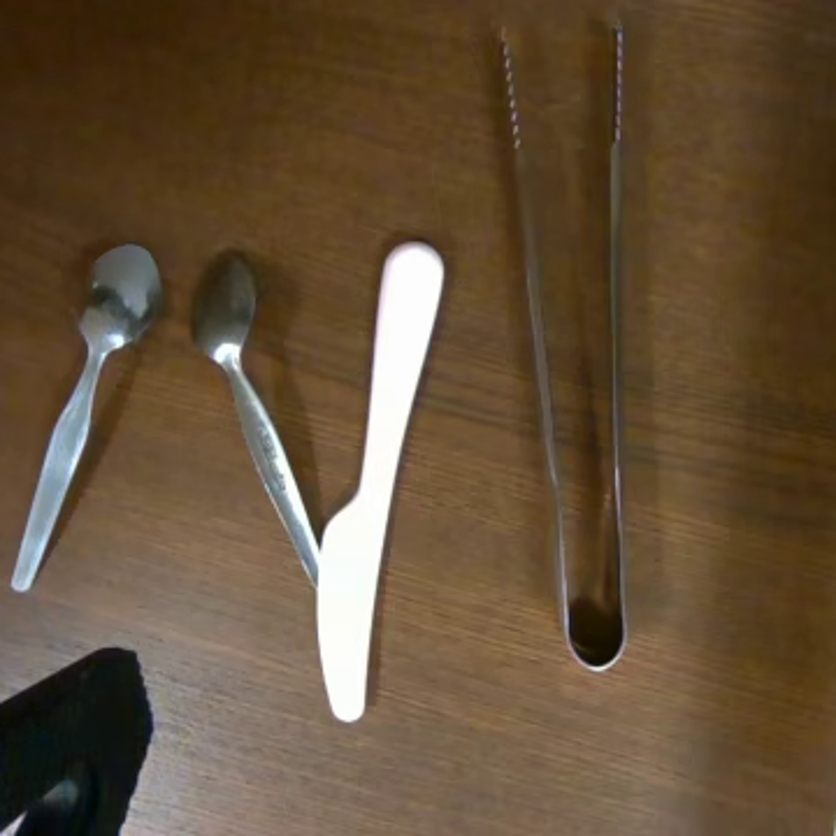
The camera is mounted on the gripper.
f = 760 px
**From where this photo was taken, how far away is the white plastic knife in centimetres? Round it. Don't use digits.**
twenty-eight centimetres

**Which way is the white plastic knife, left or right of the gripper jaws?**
left

